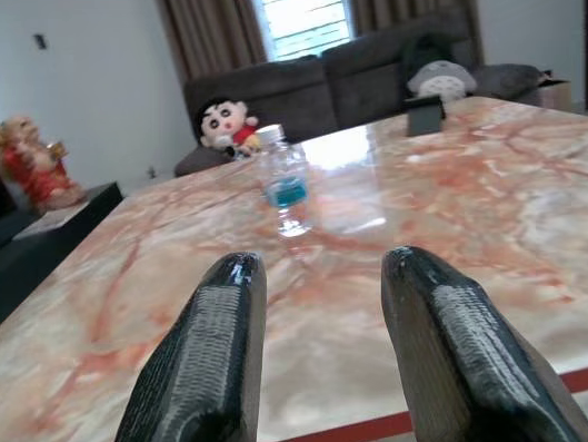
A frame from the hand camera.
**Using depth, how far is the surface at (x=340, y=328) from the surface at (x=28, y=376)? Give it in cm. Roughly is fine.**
32 centimetres.

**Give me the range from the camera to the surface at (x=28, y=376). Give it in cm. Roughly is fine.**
45 centimetres.

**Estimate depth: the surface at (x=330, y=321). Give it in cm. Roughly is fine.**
40 centimetres.

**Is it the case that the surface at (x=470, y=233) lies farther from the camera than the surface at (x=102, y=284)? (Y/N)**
N.

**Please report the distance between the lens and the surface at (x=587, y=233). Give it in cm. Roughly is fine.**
42 centimetres.

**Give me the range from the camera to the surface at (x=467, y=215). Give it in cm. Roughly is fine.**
52 centimetres.

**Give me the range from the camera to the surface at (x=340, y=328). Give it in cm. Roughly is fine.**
38 centimetres.

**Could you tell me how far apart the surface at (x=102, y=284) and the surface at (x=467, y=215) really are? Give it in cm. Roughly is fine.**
48 centimetres.

